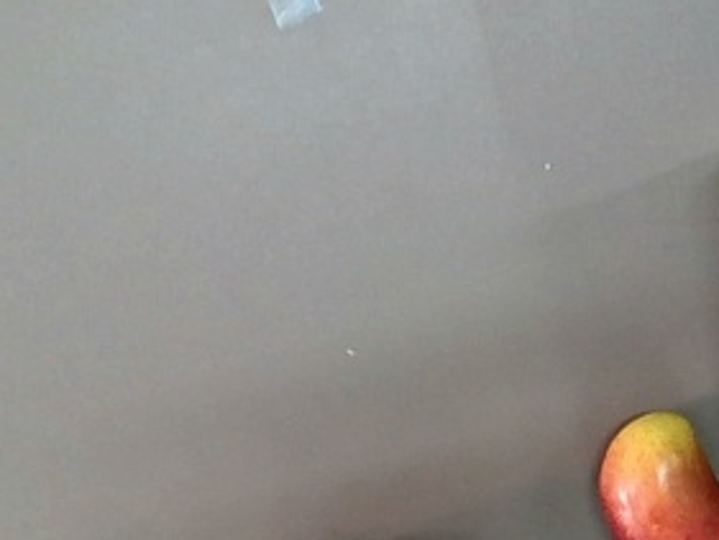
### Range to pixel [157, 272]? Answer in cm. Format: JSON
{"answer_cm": 54.3}

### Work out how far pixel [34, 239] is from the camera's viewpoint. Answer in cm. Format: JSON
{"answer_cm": 54.5}

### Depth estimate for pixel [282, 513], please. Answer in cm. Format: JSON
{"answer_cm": 55.6}

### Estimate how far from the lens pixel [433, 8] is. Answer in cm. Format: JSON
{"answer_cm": 51.7}

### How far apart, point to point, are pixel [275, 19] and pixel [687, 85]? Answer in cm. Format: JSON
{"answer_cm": 21.8}

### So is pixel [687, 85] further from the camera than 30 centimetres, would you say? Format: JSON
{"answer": true}

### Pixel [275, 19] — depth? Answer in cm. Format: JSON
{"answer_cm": 52.3}

